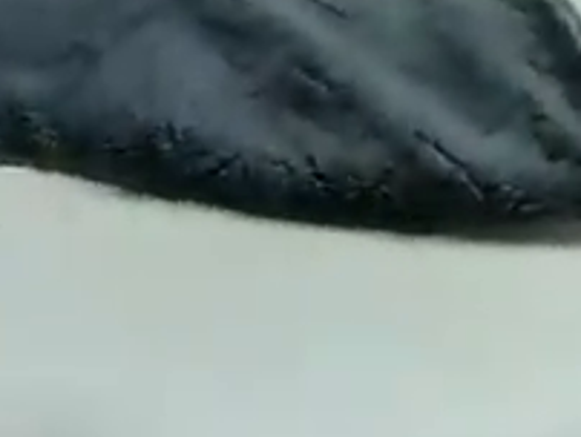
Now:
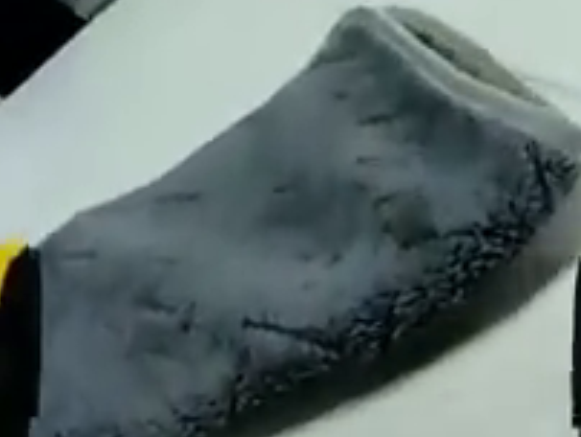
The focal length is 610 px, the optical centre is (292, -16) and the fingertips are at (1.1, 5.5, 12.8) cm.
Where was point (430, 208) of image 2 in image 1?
out of view
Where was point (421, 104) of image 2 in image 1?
out of view
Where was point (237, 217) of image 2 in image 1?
[385, 54]
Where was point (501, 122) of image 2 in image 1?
out of view
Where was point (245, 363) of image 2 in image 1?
[405, 163]
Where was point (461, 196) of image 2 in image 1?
out of view
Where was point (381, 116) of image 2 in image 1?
[537, 64]
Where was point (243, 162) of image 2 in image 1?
[403, 18]
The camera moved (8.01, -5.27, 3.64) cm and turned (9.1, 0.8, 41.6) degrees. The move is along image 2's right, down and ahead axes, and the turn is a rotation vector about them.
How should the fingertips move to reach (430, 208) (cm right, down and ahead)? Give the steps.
In image 1: out of view, so can't triangulate
Depth by eye ≈ 14.2 cm
Right of the camera ≈ 3.4 cm
Down from the camera ≈ 5.6 cm
From the fingertips = (right, down, depth) - fingertips = (3.4, 5.6, 14.2) - (1.1, 5.5, 12.8) = (2.3, 0.1, 1.4) cm
Between the fingers? maybe
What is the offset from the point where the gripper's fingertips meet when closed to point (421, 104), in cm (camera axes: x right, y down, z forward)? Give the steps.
In image 1: out of view, so can't triangulate
Depth by eye ≈ 18.2 cm
Right of the camera = (x - centre x) · depth / focal length = (421 - 292) · 18.2 / 610 = 3.8 cm
Down from the camera = (y - centre y) · depth / focal length = (104 - (-16)) · 18.2 / 610 = 3.6 cm
From the fingertips = (right, down, depth) - fingertips = (3.8, 3.6, 18.2) - (1.1, 5.5, 12.8) = (2.7, -1.9, 5.4) cm
Between the fingers? no
